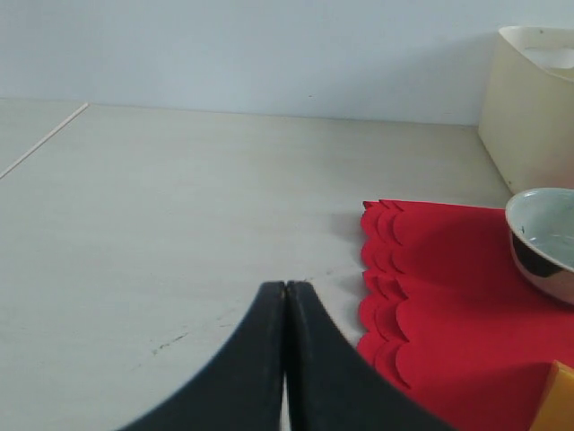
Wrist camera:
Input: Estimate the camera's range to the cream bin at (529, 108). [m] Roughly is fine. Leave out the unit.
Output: 0.47
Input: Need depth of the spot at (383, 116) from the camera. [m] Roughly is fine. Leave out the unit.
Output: 0.66
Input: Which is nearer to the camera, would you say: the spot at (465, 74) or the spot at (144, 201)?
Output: spot at (144, 201)
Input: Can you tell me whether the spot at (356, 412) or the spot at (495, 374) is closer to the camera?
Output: spot at (356, 412)
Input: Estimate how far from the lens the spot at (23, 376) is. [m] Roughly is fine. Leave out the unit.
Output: 0.30
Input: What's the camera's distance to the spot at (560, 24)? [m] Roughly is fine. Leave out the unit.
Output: 0.57
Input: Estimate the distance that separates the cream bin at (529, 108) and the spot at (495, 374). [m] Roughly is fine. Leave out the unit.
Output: 0.30
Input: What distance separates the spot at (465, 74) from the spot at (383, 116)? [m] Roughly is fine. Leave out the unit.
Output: 0.12
